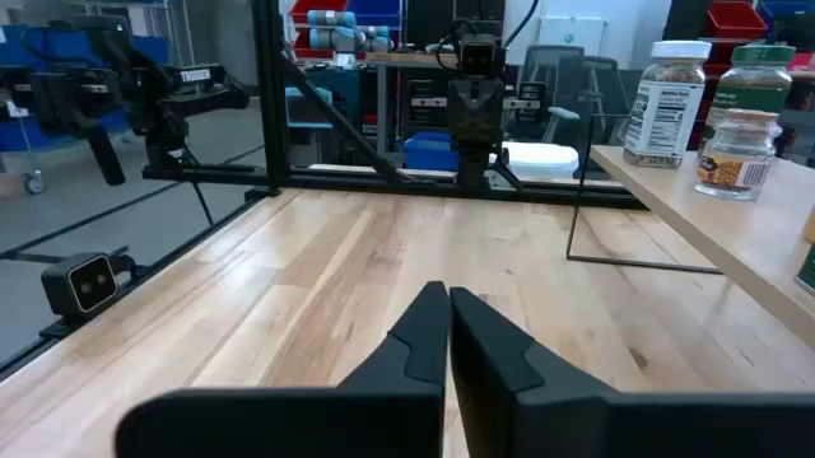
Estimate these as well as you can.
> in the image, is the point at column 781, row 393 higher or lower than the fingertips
Lower.
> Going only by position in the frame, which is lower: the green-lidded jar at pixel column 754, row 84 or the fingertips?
The fingertips.
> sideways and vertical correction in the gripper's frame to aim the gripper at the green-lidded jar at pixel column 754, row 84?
Right: 30.6 cm and up: 5.1 cm.
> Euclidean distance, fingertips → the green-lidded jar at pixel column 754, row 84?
43.5 cm.
